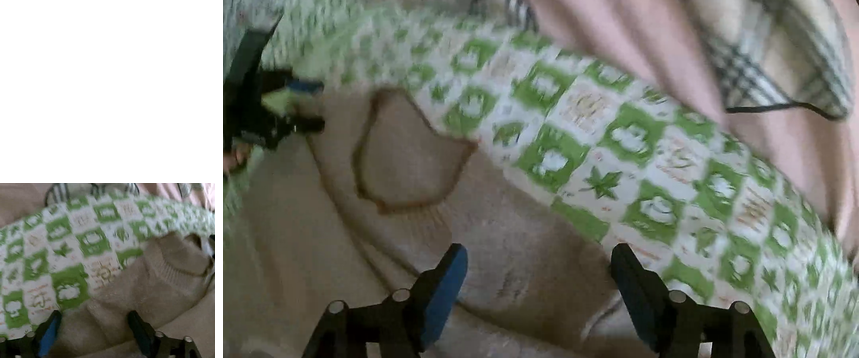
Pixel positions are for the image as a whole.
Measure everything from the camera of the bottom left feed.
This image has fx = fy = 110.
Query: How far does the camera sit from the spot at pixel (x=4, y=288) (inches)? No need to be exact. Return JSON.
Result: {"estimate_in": 3}
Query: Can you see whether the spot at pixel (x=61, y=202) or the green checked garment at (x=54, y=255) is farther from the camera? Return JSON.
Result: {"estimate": "spot at pixel (x=61, y=202)"}
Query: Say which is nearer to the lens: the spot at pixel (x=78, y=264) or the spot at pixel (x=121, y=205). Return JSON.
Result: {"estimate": "spot at pixel (x=78, y=264)"}
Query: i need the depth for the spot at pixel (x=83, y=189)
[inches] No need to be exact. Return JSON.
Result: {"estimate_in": 6}
